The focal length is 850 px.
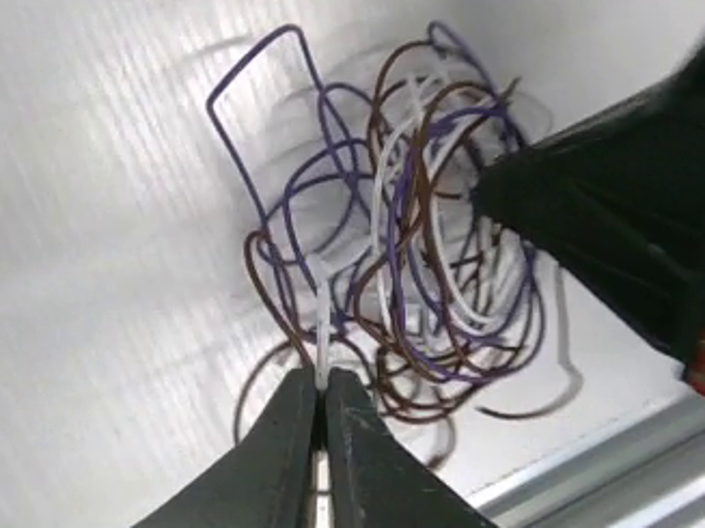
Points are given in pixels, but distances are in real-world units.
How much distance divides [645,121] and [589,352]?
0.132m

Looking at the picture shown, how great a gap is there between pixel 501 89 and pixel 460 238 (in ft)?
0.164

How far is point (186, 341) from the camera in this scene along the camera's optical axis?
258 mm

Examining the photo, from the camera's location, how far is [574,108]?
11.40 inches

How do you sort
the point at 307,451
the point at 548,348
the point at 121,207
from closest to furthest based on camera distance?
the point at 307,451
the point at 121,207
the point at 548,348

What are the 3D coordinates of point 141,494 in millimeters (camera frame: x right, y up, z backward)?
(-68, -73, -261)

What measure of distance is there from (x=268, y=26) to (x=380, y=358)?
0.111 m

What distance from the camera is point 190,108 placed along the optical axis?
24.7cm

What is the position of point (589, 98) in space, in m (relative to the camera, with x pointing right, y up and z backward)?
(0.079, 0.056, -0.291)

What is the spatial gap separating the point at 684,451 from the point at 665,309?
0.490 ft

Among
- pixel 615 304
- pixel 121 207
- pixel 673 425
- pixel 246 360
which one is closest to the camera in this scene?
pixel 615 304

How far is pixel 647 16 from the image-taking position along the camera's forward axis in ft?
0.962

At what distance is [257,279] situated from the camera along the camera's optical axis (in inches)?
10.30

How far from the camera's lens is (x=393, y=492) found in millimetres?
90

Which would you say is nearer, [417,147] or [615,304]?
[615,304]

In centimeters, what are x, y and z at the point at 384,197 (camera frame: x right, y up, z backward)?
(0.9, 2.1, -27.2)

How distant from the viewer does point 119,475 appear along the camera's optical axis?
0.845 ft

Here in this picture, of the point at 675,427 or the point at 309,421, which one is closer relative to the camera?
the point at 309,421

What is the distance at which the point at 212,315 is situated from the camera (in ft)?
0.849

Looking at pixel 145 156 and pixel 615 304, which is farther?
pixel 145 156

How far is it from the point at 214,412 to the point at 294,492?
17.9 centimetres

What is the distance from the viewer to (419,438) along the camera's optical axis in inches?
11.48

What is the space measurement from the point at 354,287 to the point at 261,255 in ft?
0.106
